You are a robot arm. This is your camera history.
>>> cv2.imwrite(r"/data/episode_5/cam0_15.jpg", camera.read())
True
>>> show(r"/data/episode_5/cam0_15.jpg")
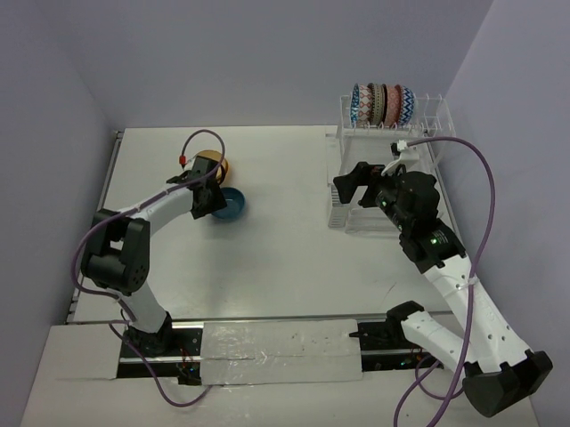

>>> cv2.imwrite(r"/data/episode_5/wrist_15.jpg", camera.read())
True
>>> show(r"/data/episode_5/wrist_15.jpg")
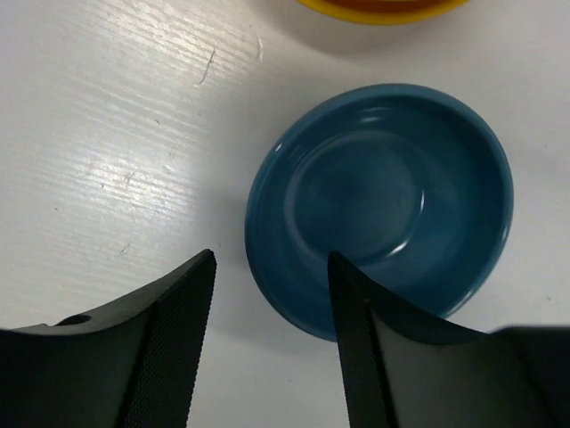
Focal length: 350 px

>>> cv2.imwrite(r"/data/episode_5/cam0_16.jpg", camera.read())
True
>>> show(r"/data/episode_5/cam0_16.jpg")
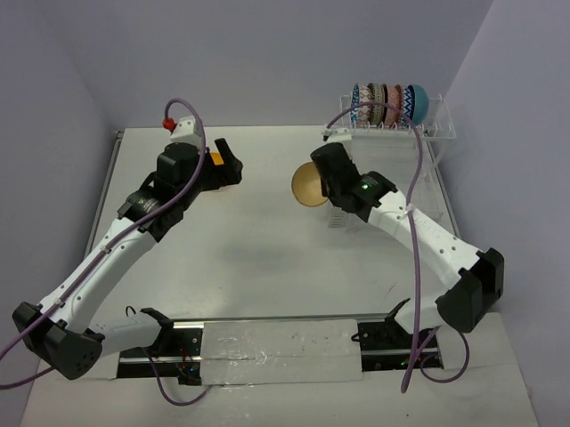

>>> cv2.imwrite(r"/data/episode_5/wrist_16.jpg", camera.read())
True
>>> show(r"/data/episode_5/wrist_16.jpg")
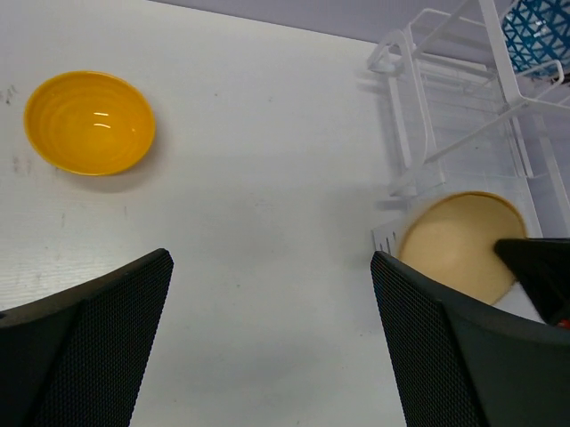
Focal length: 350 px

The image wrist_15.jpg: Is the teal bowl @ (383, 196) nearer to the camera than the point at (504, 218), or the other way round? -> Closer: the point at (504, 218)
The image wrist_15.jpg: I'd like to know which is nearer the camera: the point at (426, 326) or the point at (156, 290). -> The point at (426, 326) sits closer.
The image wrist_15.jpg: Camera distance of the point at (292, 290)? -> About 16.8 centimeters.
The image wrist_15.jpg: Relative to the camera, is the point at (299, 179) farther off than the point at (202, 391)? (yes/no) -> no
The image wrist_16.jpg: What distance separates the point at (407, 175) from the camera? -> The point at (407, 175) sits about 49.8 centimeters away.
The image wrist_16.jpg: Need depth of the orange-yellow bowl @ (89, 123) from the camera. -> It's about 40.1 centimeters away.
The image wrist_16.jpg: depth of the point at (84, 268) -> Depth: 37.8 centimeters.
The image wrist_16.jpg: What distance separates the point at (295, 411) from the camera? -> Somewhere near 42.1 centimeters.
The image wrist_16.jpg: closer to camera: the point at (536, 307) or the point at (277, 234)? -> The closer one is the point at (536, 307).
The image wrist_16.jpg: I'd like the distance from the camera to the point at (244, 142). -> 48.9 centimeters or so.
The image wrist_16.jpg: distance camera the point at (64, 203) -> 38.7 centimeters from the camera.
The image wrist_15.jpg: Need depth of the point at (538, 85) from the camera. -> Somewhere near 17.4 centimeters.
